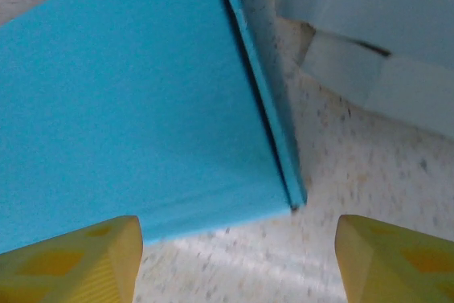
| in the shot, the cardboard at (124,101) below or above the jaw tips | above |
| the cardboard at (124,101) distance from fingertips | 0.083 m |
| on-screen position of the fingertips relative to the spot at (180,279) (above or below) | above |
